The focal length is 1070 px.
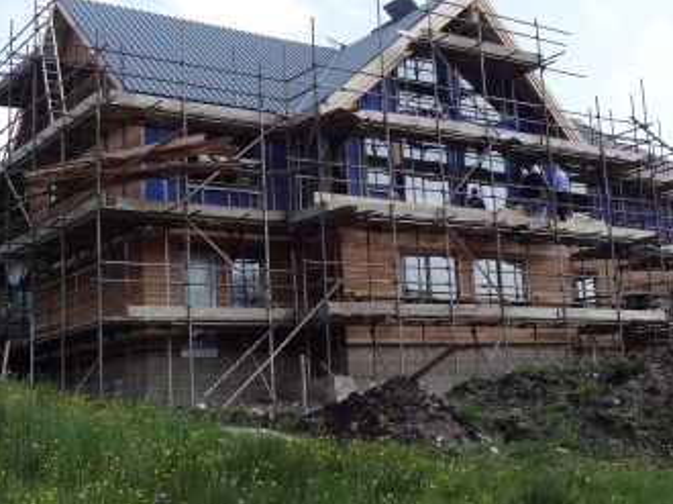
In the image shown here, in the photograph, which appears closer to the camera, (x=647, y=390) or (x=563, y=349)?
(x=647, y=390)

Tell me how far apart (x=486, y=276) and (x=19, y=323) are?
11.4 metres

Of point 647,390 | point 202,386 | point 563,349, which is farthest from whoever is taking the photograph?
point 563,349

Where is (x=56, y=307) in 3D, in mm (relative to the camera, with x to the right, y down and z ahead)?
(-6778, 1323, 25904)

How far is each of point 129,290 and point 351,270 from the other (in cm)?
506

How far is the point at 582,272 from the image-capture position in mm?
28849

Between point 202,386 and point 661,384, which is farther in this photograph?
point 202,386

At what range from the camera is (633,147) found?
3040 cm

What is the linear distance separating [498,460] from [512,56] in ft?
54.0

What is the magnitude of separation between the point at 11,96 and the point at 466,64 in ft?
38.6

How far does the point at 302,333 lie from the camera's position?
78.5ft

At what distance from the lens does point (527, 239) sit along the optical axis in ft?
88.7

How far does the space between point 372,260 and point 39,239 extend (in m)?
7.43

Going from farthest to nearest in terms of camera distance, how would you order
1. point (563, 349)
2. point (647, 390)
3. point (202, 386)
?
point (563, 349) > point (202, 386) > point (647, 390)

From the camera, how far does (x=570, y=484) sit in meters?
10.6

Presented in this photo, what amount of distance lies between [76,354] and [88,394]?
4352 millimetres

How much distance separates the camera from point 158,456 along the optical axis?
10269mm

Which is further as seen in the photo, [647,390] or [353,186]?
[353,186]

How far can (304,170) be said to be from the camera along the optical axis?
2498cm

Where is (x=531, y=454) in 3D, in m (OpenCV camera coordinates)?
(2.57, 2.66, 14.07)

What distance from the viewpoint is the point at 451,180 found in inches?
1049

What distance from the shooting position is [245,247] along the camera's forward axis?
2397 centimetres

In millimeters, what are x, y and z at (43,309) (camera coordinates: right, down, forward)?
(-7151, 1388, 26192)
